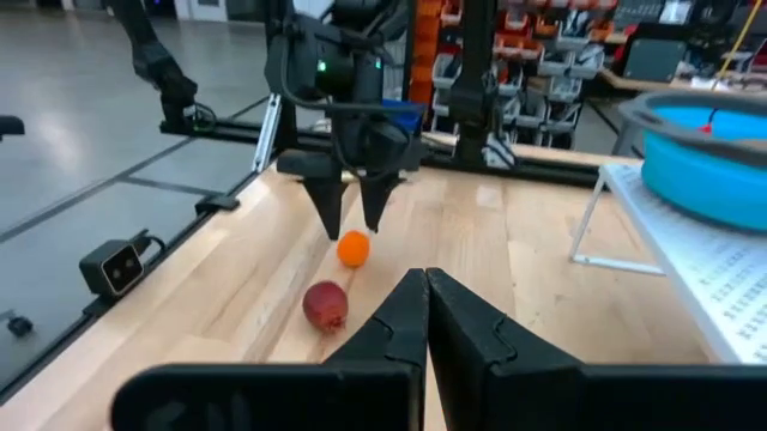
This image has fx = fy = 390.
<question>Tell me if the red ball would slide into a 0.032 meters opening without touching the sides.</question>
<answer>no</answer>
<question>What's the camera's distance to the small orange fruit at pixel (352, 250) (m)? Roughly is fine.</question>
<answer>0.46 meters or so.</answer>
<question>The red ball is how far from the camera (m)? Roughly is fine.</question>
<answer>It's 0.37 meters away.</answer>
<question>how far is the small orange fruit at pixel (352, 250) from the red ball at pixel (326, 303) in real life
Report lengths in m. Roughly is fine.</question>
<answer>roughly 0.10 meters</answer>
